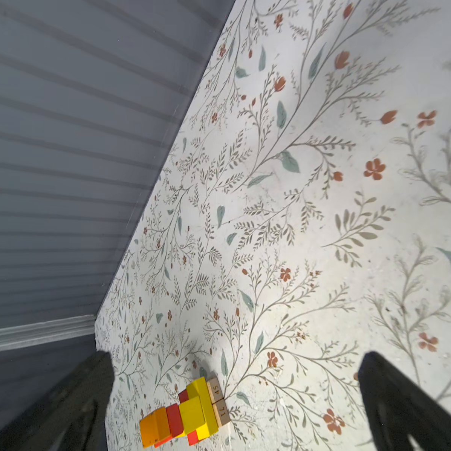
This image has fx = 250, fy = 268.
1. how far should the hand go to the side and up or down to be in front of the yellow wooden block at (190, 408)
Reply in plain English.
Aligning the claw with the yellow wooden block at (190, 408) in the gripper's own frame takes 5.5 centimetres to the left and 24.8 centimetres down.
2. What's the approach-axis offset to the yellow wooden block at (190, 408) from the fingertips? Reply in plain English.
The fingertips would come level with the yellow wooden block at (190, 408) after a forward move of 12.0 centimetres.
